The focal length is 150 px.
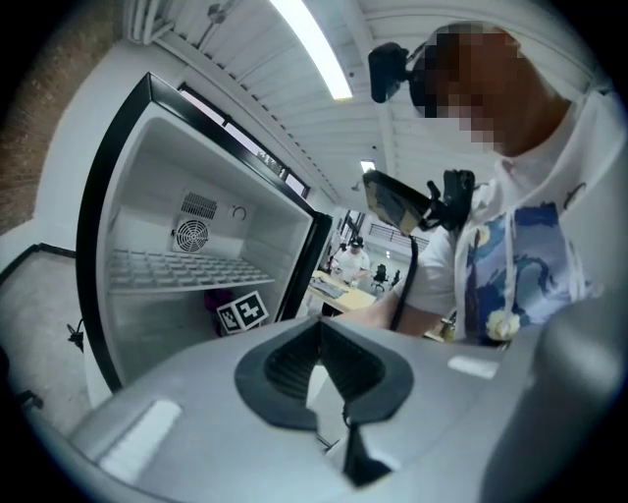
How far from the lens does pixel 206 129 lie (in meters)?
0.09

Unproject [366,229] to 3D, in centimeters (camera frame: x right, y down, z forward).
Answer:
(149.1, -50.2, 406.0)

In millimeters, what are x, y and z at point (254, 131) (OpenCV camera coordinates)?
(-892, -1750, 1821)

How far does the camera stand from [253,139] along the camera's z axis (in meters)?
1.97

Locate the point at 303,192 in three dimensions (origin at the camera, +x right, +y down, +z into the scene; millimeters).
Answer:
(-238, -1296, 3369)

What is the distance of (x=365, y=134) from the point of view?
58.51 inches

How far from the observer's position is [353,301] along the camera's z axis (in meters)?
1.22

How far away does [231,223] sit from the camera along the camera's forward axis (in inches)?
13.35

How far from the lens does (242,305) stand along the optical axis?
10.50 inches

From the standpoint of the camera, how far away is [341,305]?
103.6 centimetres

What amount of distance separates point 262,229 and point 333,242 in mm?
3675

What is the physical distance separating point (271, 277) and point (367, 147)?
212.7 cm

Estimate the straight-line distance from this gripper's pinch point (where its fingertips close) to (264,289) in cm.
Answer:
26.6

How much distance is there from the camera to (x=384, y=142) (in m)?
1.32

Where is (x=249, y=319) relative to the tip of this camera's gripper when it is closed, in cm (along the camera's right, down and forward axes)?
(-13.5, 9.1, 15.4)

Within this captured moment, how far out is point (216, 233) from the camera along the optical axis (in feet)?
1.03

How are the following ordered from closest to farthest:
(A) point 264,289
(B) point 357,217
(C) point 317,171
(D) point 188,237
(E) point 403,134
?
(D) point 188,237, (A) point 264,289, (E) point 403,134, (C) point 317,171, (B) point 357,217

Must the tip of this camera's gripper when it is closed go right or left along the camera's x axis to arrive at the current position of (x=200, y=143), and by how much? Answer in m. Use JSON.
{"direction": "left", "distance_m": 0.111}

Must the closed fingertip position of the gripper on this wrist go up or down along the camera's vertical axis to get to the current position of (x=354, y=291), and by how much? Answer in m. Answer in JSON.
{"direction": "down", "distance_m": 0.438}

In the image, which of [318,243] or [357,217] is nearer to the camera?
[318,243]

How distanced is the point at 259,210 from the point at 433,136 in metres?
1.82

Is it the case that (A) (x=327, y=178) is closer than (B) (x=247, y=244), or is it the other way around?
(B) (x=247, y=244)

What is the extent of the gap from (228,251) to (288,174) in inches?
114.69

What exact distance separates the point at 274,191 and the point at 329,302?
1015 millimetres

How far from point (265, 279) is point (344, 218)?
3.92 meters

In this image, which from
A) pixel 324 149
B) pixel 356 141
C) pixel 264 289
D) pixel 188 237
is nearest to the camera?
pixel 188 237

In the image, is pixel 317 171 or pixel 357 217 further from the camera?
pixel 357 217
